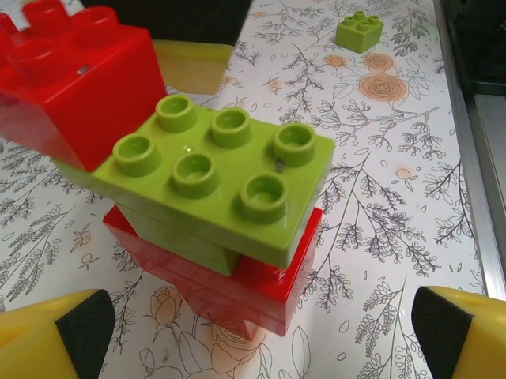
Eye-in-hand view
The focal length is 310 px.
Give me the fingertip distance to the lime green brick at 229,178. Round it.
Answer:
roughly 5 cm
what's the in-plane offset to the red brick at 261,292 from the tool tip's line
Round it.
Answer:
left by 0 cm / up by 1 cm
